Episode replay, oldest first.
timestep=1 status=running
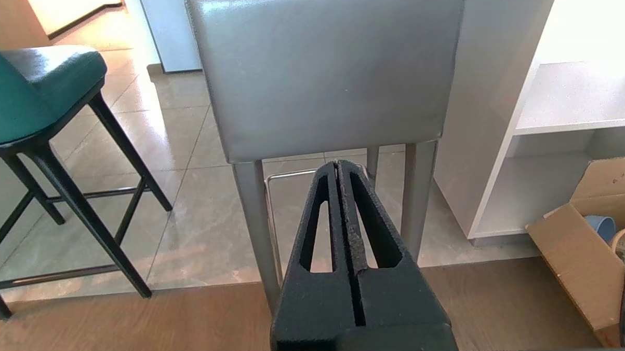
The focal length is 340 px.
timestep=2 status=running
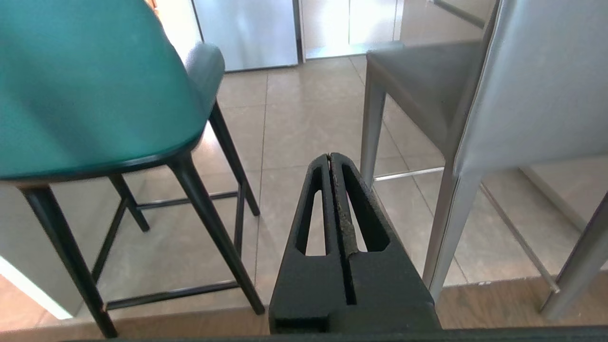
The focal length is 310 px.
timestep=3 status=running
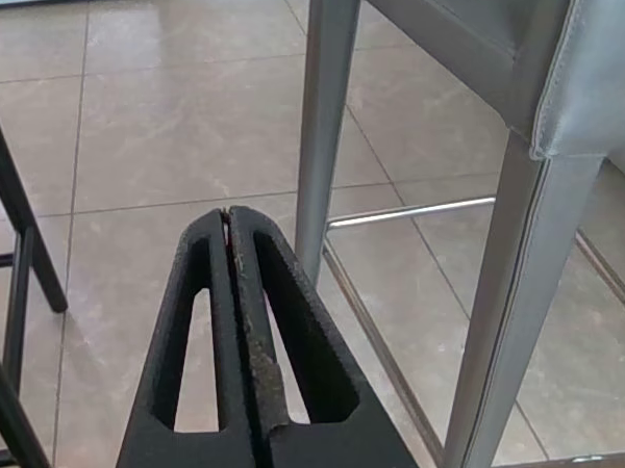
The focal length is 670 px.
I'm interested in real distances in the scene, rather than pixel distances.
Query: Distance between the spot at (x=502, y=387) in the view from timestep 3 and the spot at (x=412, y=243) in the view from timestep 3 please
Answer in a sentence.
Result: From the spot at (x=502, y=387) in the view from timestep 3 to the spot at (x=412, y=243) in the view from timestep 3 it is 68 centimeters.
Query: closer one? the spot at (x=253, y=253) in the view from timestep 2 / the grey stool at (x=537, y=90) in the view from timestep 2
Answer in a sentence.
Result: From the camera's viewpoint, the closer of the spot at (x=253, y=253) in the view from timestep 2 and the grey stool at (x=537, y=90) in the view from timestep 2 is the grey stool at (x=537, y=90) in the view from timestep 2.
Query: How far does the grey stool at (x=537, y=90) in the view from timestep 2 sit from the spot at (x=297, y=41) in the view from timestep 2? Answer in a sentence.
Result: A straight line from the spot at (x=297, y=41) in the view from timestep 2 to the grey stool at (x=537, y=90) in the view from timestep 2 would be 193 centimeters long.
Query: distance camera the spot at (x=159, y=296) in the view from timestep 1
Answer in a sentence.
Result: From the lens, the spot at (x=159, y=296) in the view from timestep 1 is about 99 centimeters away.
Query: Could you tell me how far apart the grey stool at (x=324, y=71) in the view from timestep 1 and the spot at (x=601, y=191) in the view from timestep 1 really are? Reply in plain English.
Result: Straight-line distance, the grey stool at (x=324, y=71) in the view from timestep 1 to the spot at (x=601, y=191) in the view from timestep 1: 85 centimeters.
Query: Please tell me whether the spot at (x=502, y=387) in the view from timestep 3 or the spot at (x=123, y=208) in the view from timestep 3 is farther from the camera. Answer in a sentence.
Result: Out of the spot at (x=502, y=387) in the view from timestep 3 and the spot at (x=123, y=208) in the view from timestep 3, the one further from the camera is the spot at (x=123, y=208) in the view from timestep 3.
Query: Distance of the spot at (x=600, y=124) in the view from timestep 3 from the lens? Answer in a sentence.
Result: The estimated depth of the spot at (x=600, y=124) in the view from timestep 3 from the camera is 41 centimeters.
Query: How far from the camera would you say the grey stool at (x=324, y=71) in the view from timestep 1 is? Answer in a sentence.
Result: The depth of the grey stool at (x=324, y=71) in the view from timestep 1 is 50 centimeters.
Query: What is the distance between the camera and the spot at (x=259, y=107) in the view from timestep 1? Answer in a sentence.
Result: The spot at (x=259, y=107) in the view from timestep 1 sits 52 centimeters from the camera.
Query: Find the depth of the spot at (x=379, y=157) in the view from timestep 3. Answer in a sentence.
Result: The spot at (x=379, y=157) in the view from timestep 3 has a depth from the camera of 141 centimeters.
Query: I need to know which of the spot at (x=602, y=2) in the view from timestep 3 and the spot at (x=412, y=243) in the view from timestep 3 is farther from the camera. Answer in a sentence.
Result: Checking the spot at (x=602, y=2) in the view from timestep 3 against the spot at (x=412, y=243) in the view from timestep 3, the farther from the camera turns out to be the spot at (x=412, y=243) in the view from timestep 3.
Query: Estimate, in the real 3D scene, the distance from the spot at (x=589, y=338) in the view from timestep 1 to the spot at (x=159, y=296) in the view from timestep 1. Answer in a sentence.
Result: Measured point to point, the spot at (x=589, y=338) in the view from timestep 1 and the spot at (x=159, y=296) in the view from timestep 1 are 118 centimeters apart.
